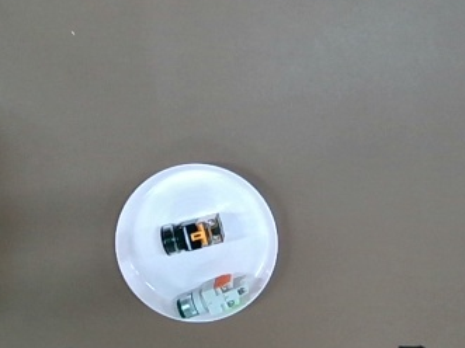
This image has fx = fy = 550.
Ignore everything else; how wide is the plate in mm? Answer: 185
